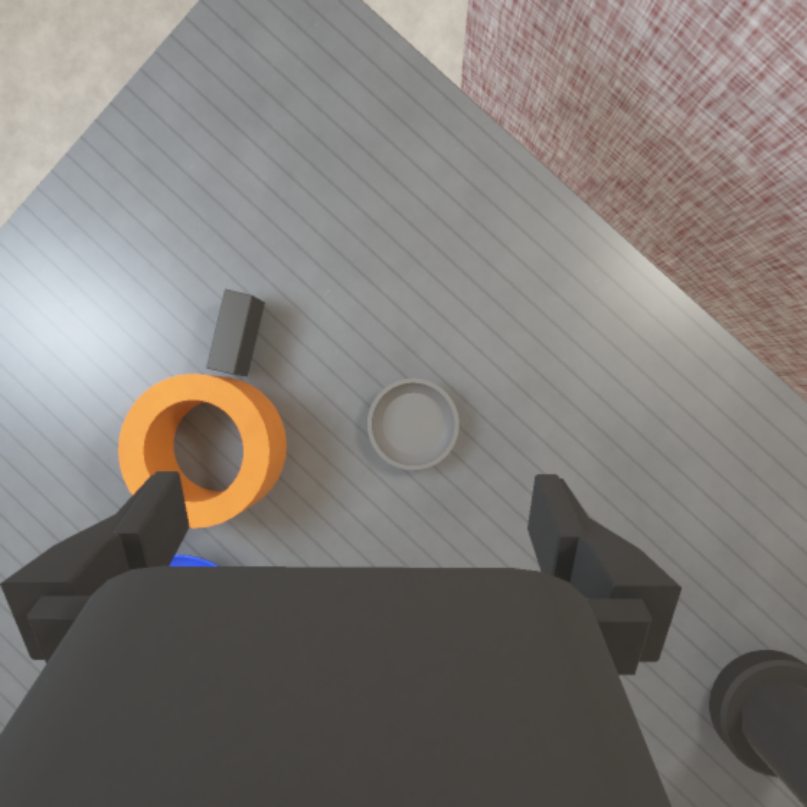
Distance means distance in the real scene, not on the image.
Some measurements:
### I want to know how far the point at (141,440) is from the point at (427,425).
0.217 metres

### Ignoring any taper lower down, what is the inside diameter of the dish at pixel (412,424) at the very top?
0.066 metres

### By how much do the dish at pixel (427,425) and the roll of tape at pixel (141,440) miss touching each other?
0.069 metres

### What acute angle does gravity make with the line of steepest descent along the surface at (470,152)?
90°

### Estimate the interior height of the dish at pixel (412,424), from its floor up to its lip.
0.010 metres

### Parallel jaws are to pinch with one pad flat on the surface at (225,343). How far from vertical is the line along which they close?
0°

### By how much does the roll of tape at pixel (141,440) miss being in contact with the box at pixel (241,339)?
0.004 metres

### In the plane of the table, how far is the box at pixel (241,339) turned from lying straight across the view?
76°

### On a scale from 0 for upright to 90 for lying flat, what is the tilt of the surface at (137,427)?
90°

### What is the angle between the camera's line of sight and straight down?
3°

